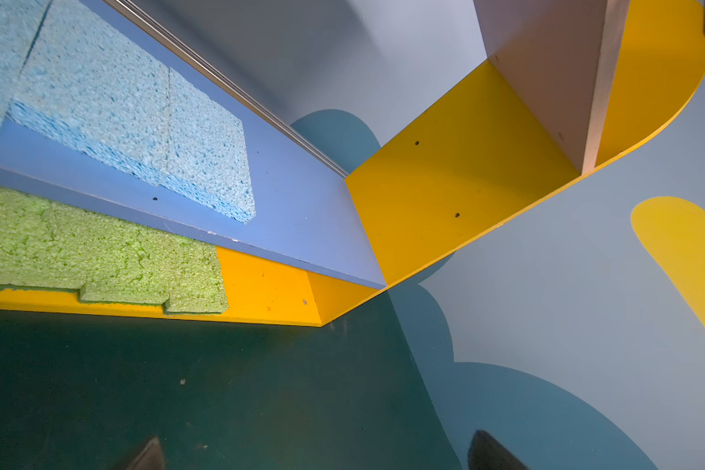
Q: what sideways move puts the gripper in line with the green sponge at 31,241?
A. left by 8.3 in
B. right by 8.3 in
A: A. left by 8.3 in
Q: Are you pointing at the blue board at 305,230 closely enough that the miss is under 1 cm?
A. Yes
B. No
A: B. No
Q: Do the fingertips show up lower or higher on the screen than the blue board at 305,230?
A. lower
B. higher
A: A. lower
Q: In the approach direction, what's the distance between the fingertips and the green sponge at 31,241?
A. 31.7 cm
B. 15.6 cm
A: B. 15.6 cm
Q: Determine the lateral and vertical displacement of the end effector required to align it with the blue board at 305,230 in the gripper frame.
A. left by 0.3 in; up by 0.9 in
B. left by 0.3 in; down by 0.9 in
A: B. left by 0.3 in; down by 0.9 in
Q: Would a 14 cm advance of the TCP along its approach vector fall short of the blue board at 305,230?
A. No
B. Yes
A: B. Yes
